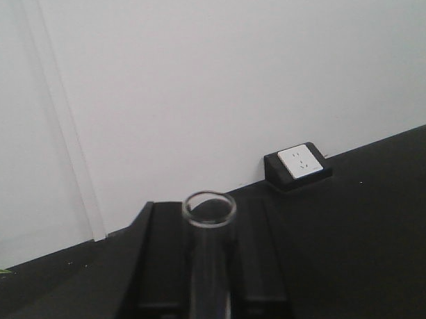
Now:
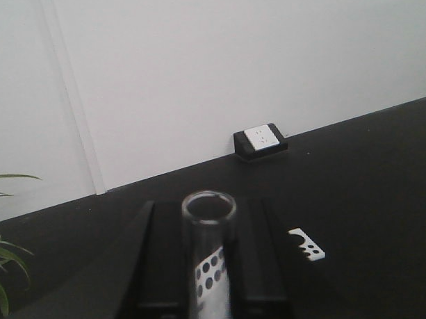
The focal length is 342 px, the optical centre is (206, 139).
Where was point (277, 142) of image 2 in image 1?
[320, 167]
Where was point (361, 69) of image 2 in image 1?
[413, 75]
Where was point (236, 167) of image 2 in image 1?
[272, 202]
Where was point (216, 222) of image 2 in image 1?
moved
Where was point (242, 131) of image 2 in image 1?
[276, 153]
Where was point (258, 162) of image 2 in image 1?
[298, 195]
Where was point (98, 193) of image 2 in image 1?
[96, 239]
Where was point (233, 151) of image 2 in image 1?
[262, 178]
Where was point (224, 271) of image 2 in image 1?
moved
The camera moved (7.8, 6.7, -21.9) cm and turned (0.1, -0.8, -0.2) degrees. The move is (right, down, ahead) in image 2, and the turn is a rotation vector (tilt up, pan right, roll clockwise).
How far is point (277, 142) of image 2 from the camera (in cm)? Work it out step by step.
Match in image 1: (320, 167)
Lens distortion: small
With the camera's turn undone = (320, 167) rotated by (-0.1, 0.8, 0.2) degrees = (325, 168)
Disparity in x = 325 - 277 = 48 px
Pixels from centre = 325 - 206 = 119 px
Depth = (focal length · move right - pixels from centre · move ahead) / disparity = (342 · 7.8 - 119 · (-21.9)) / 48 = (2667.6 - (-2606.1)) / 48 = 5273.7 / 48 = 109.9 cm
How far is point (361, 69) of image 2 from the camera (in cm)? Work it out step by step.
Match in image 1: (413, 75)
Lens distortion: small
With the camera's turn undone = (413, 75) rotated by (-0.1, 0.8, 0.2) degrees = (420, 76)
Disparity in x = 420 - 361 = 59 px
Pixels from centre = 420 - 206 = 214 px
Depth = (focal length · move right - pixels from centre · move ahead) / disparity = (342 · 7.8 - 214 · (-21.9)) / 59 = (2667.6 - (-4686.6)) / 59 = 7354.2 / 59 = 124.6 cm
